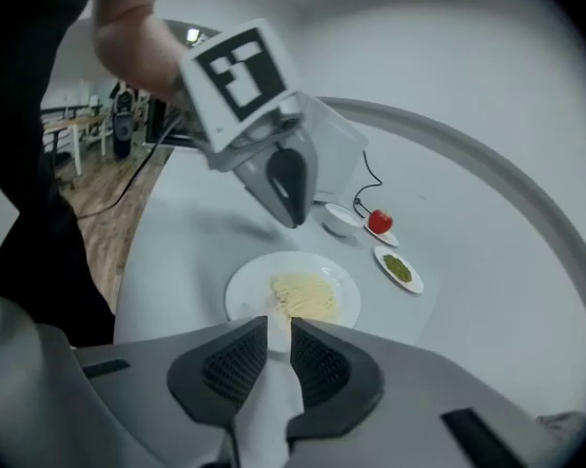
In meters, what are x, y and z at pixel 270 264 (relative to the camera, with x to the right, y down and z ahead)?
(-0.028, 0.037, 0.191)

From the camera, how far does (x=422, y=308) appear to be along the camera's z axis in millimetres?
259

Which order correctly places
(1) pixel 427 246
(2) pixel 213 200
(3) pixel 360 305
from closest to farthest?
(3) pixel 360 305 < (2) pixel 213 200 < (1) pixel 427 246

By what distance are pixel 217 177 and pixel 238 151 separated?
0.327 meters

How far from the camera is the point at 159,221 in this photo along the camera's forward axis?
0.614 ft

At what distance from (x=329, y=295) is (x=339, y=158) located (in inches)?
15.30

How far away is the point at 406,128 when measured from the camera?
3.275ft

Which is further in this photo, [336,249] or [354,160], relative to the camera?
[354,160]

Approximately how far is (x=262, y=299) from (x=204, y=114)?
163 mm

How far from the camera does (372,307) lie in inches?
8.35

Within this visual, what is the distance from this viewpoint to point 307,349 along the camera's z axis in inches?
2.88

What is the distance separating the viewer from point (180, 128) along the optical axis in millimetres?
477

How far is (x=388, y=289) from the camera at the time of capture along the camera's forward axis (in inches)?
10.61

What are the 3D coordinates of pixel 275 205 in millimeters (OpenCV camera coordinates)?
(-19, -32, 171)

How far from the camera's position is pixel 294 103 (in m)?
0.108

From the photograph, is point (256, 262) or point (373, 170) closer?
point (256, 262)

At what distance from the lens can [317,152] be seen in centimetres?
37.3

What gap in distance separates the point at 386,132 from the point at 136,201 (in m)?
2.535

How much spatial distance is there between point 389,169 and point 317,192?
1.071m

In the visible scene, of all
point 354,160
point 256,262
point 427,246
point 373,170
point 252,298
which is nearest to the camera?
point 252,298

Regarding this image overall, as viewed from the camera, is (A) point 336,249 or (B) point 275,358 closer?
(B) point 275,358

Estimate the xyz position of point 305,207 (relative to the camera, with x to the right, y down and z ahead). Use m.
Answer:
(0.015, -0.033, 0.194)

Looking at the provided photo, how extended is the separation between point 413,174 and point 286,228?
1244 mm
